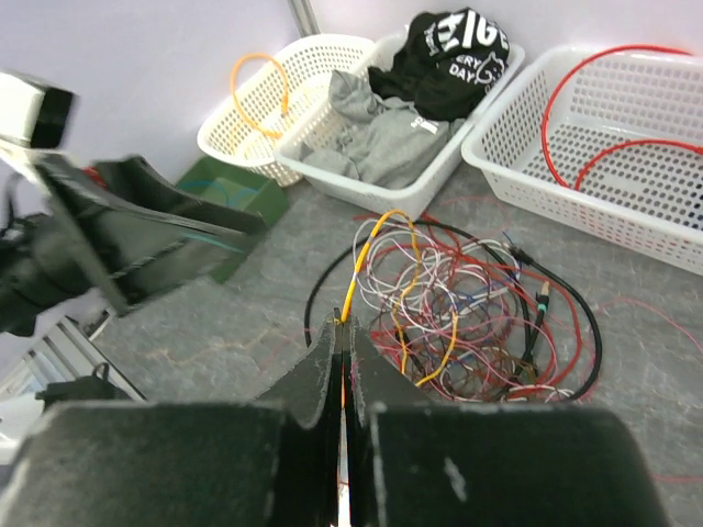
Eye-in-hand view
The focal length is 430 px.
**Question:** ok so the spot at pixel (144, 145) and the spot at pixel (632, 156), which one is further away from the camera in this shot
Reply in plain English.
**Answer:** That would be the spot at pixel (144, 145).

**Question:** the spot at pixel (458, 448) or the spot at pixel (312, 355) nearer to camera
Reply in plain English.
**Answer:** Going with the spot at pixel (458, 448).

**Question:** Would you say the spot at pixel (112, 211) is behind the spot at pixel (636, 78), depth-wise, from the camera's view?
**Answer:** no

**Question:** From this vantage point, how far off is the spot at pixel (78, 68)? Reply in plain English.
**Answer:** 62.0 cm from the camera.

**Question:** For the log: distance between the spot at pixel (78, 68) and the spot at pixel (636, 78)? Reply in plain English.
**Answer:** It comes to 78.6 cm.

**Question:** How far off is the spot at pixel (144, 145) from the spot at pixel (312, 355)? Reply in plain English.
**Answer:** Around 75.8 cm, point to point.

